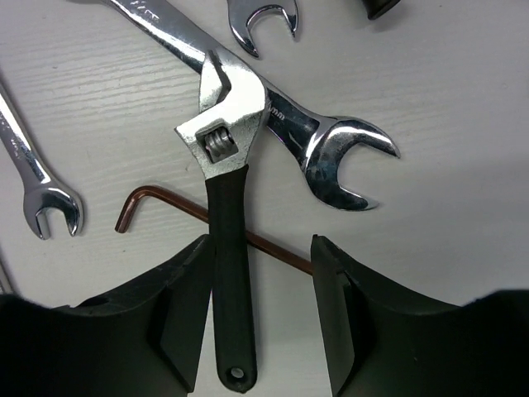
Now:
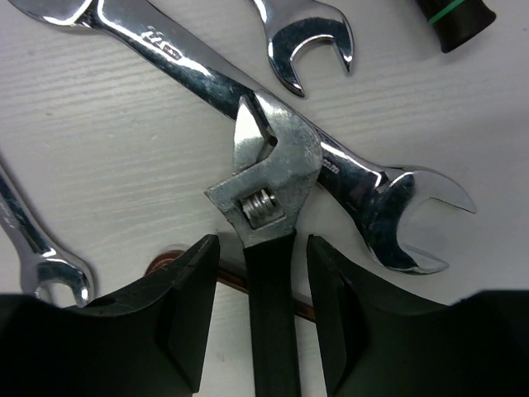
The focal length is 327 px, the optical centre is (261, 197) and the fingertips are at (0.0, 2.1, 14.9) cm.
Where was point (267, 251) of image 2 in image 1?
[224, 182]
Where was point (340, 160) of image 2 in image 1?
[286, 109]
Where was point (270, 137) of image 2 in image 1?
[226, 83]
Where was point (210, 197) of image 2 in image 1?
[178, 132]
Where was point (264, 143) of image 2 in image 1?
[222, 88]
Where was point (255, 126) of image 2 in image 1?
[216, 74]
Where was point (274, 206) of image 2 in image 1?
[231, 143]
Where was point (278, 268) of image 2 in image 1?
[233, 197]
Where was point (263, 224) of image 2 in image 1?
[221, 159]
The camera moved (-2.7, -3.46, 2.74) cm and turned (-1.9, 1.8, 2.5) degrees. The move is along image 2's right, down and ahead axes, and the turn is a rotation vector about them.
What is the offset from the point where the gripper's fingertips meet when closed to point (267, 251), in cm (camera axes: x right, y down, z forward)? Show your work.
Match in image 1: (224, 182)
Lens distortion: small
With the camera's turn undone = (224, 182) rotated by (1.9, -1.8, -2.5) degrees = (213, 173)
Disparity in y = 173 − 251 = -78 px
Pixels from centre = 173 − 197 = -24 px
Depth = (focal length × move down − pixels from centre × move ahead) ÷ disparity = (327 × (-3.46) − (-24) × 2.74) ÷ (-78) = (-1131.42 − (-65.76)) ÷ (-78) = -1065.66 ÷ (-78) = 13.7 cm
Right of the camera = (x − centre x) × depth ÷ focal length = (267 − 261) × 13.7 ÷ 327 = 0.3 cm
Down from the camera = (y − centre y) × depth ÷ focal length = (251 − 197) × 13.7 ÷ 327 = 2.3 cm
From the fingertips = (right, down, depth) − fingertips = (0.3, 2.3, 13.7) − (0.0, 2.1, 14.9) = (0.3, 0.2, -1.2) cm
Between the fingers? yes
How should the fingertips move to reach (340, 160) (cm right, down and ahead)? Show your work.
Match in image 1: (286, 109)
Lens distortion: small
With the camera's turn undone = (286, 109) rotated by (1.9, -1.8, -2.5) degrees = (272, 97)
Disparity in x = 272 − 340 = -68 px
Pixels from centre = 272 − 261 = 11 px
Depth = (focal length × move right − pixels from centre × move ahead) ÷ disparity = (327 × (-2.7) − 11 × 2.74) ÷ (-68) = (-882.9 − 30.14) ÷ (-68) = -913.04 ÷ (-68) = 13.4 cm
Right of the camera = (x − centre x) × depth ÷ focal length = (340 − 261) × 13.4 ÷ 327 = 3.2 cm
Down from the camera = (y − centre y) × depth ÷ focal length = (160 − 197) × 13.4 ÷ 327 = -1.5 cm
From the fingertips = (right, down, depth) − fingertips = (3.2, -1.5, 13.4) − (0.0, 2.1, 14.9) = (3.2, -3.6, -1.5) cm
Between the fingers? no
